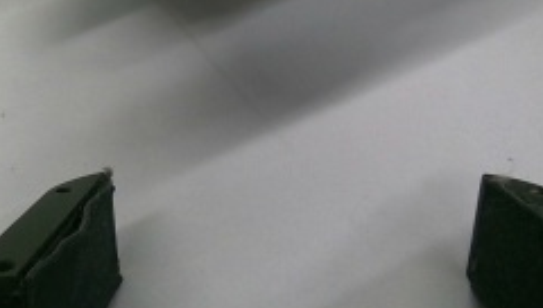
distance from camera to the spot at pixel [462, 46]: 13.9 cm
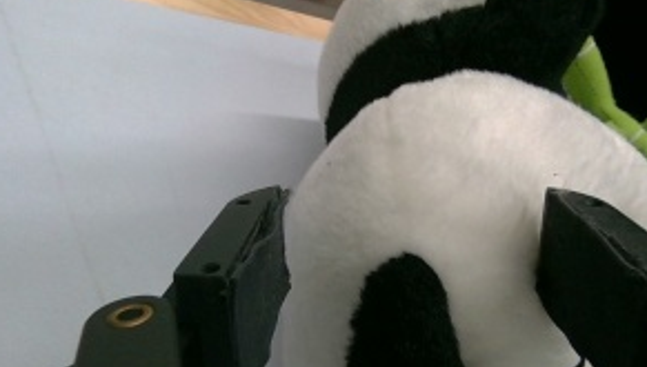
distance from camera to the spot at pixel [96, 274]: 16.4 cm
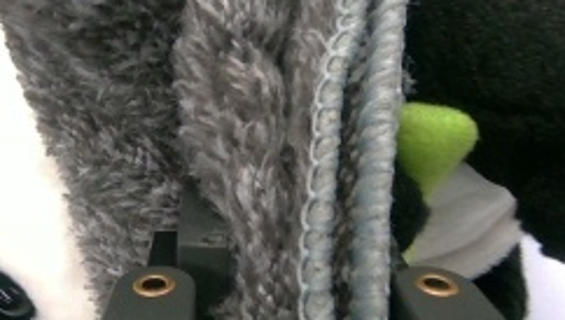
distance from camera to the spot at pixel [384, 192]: 7.2 cm
